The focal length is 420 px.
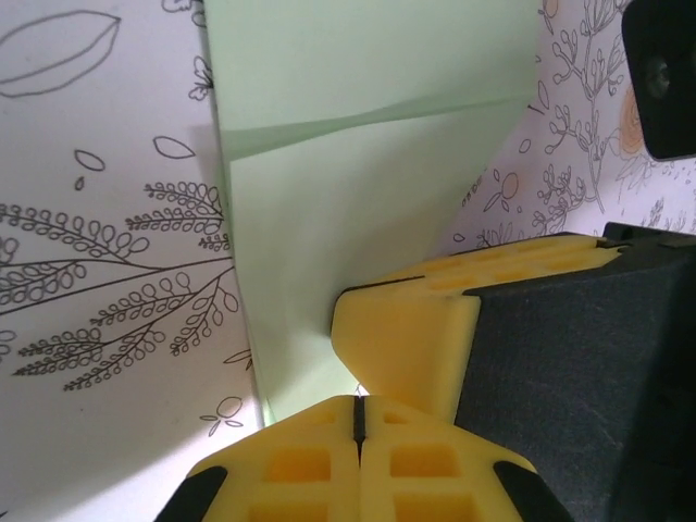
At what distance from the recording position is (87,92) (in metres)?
0.064

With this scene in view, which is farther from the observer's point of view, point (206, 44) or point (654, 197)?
point (654, 197)

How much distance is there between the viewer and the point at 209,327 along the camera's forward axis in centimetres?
8.8

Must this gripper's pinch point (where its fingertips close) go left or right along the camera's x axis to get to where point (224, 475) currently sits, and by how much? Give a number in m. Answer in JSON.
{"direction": "left", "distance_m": 0.020}

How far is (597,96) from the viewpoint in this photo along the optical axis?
0.523ft

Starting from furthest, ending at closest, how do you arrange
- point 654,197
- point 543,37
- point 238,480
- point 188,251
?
1. point 654,197
2. point 543,37
3. point 188,251
4. point 238,480

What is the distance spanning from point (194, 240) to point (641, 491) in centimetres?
9.9

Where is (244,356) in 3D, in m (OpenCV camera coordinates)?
(-0.024, 0.021, 0.096)

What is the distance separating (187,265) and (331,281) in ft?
0.116

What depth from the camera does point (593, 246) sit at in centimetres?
9.7

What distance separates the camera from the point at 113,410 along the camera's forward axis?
0.081 meters

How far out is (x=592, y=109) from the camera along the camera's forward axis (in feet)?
0.524

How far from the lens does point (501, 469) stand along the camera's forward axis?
0.202 feet

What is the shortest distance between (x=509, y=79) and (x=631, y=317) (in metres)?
0.083

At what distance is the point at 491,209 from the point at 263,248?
0.080 meters

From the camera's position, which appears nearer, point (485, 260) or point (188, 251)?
point (188, 251)

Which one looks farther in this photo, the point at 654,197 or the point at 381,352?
the point at 654,197

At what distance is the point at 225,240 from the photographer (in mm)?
85

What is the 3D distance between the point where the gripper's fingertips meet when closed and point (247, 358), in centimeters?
2.8

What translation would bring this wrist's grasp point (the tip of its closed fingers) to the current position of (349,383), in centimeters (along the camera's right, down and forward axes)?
(-0.2, 0.0, 2.6)

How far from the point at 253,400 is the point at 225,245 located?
0.130 ft

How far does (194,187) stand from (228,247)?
1.4 cm

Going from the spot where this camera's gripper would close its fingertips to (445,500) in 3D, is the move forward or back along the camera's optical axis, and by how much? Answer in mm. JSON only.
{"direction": "back", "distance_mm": 36}

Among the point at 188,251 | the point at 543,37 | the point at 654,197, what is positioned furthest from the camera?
the point at 654,197

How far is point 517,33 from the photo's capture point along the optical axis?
12.1cm

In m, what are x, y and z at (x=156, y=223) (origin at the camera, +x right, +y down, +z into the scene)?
(-0.035, -0.007, 0.076)

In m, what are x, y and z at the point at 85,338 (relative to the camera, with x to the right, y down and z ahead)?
(-0.047, 0.014, 0.074)
